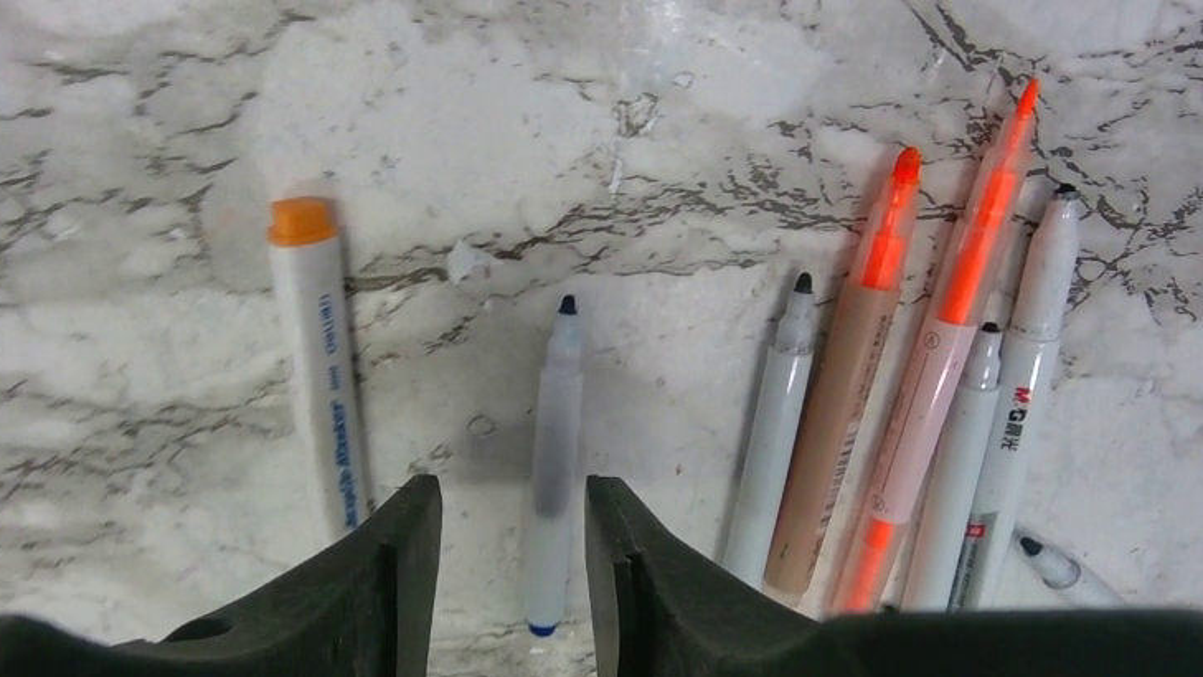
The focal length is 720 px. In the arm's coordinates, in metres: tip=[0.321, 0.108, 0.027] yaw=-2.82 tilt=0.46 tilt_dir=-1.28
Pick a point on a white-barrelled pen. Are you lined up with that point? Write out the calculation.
White-barrelled pen: at (792, 347)
Where the gripper would land: (516, 453)
Gap right in the picture: about 0.058 m
Gap up in the picture: about 0.027 m
Picture right, in the arm's axes = (cos(yaw), sin(yaw)) = (cos(-2.82), sin(-2.82)) = (-0.949, -0.316)
Picture up, in the arm's axes = (-sin(yaw), cos(yaw)) = (0.316, -0.949)
Move = gap right * picture right + gap up * picture up = 0.058 * (-0.949, -0.316) + 0.027 * (0.316, -0.949) = (-0.047, -0.044) m
Target = tip + move = (0.321, 0.108) + (-0.047, -0.044) = (0.274, 0.064) m
Length of the move = sqrt((-0.047)^2 + (-0.044)^2) = 0.064 m
Lined up (within 0.02 m)? 0.064 >= 0.02, so no
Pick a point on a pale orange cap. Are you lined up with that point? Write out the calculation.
Pale orange cap: at (302, 215)
Where the gripper would land: (516, 453)
Gap right in the picture: about -0.038 m
Gap up in the picture: about 0.056 m
Picture right, in the arm's axes = (cos(yaw), sin(yaw)) = (cos(-2.82), sin(-2.82)) = (-0.949, -0.316)
Picture up, in the arm's axes = (-sin(yaw), cos(yaw)) = (0.316, -0.949)
Move = gap right * picture right + gap up * picture up = -0.038 * (-0.949, -0.316) + 0.056 * (0.316, -0.949) = (0.054, -0.041) m
Target = tip + move = (0.321, 0.108) + (0.054, -0.041) = (0.375, 0.067) m
Length of the move = sqrt(0.054^2 + (-0.041)^2) = 0.068 m
Lined up (within 0.02 m)? 0.068 >= 0.02, so no
